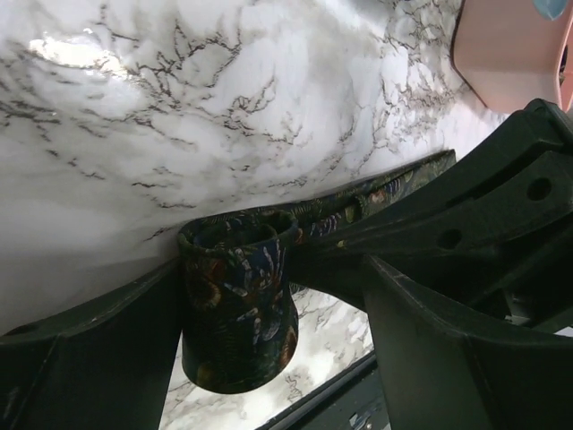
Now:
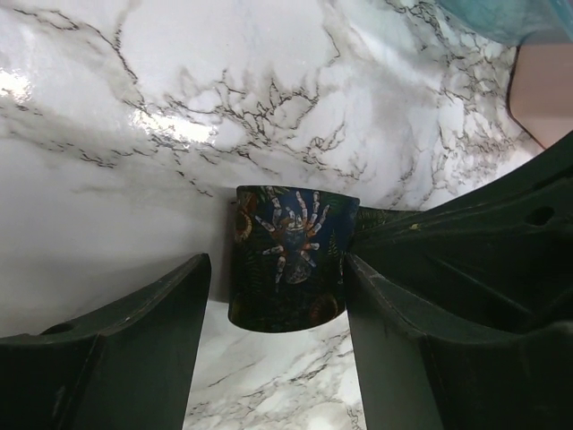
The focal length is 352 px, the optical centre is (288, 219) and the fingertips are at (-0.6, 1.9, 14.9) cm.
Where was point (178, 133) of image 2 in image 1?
[40, 97]
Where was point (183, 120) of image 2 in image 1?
[46, 79]
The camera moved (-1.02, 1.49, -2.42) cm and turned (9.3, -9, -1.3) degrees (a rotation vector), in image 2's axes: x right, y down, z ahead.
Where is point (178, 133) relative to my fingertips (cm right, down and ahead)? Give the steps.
Match in image 1: (40, 97)
Lens distortion: small
Without the rotation = (40, 97) rotated by (-9.3, 9, 1.3) degrees = (125, 162)
Shift in x = 125 - 178 = -53 px
Pixels from centre = 125 - 288 = -163 px
Depth = (focal length · move right - pixels from centre · move ahead) / shift = (352 · (-1.02) - (-163) · (-2.42)) / (-53) = (-359.04 - 394.46) / (-53) = -753.5 / (-53) = 14.2 cm
Right of the camera = (x - centre x) · depth / focal length = (178 - 288) · 14.2 / 352 = -4.4 cm
Down from the camera = (y - centre y) · depth / focal length = (133 - 219) · 14.2 / 352 = -3.5 cm
From the fingertips = (right, down, depth) - fingertips = (-4.4, -3.5, 14.2) - (-0.6, 1.9, 14.9) = (-3.8, -5.4, -0.7) cm
Between the fingers? no
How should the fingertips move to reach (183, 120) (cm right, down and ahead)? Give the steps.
Match in image 1: (46, 79)
Lens distortion: small
Without the rotation = (46, 79) rotated by (-9.3, 9, 1.3) degrees = (131, 146)
Shift in x = 131 - 183 = -52 px
Pixels from centre = 131 - 288 = -157 px
Depth = (focal length · move right - pixels from centre · move ahead) / shift = (352 · (-1.02) - (-157) · (-2.42)) / (-52) = (-359.04 - 379.94) / (-52) = -738.98 / (-52) = 14.2 cm
Right of the camera = (x - centre x) · depth / focal length = (183 - 288) · 14.2 / 352 = -4.2 cm
Down from the camera = (y - centre y) · depth / focal length = (120 - 219) · 14.2 / 352 = -4.0 cm
From the fingertips = (right, down, depth) - fingertips = (-4.2, -4.0, 14.2) - (-0.6, 1.9, 14.9) = (-3.6, -5.9, -0.7) cm
Between the fingers? no
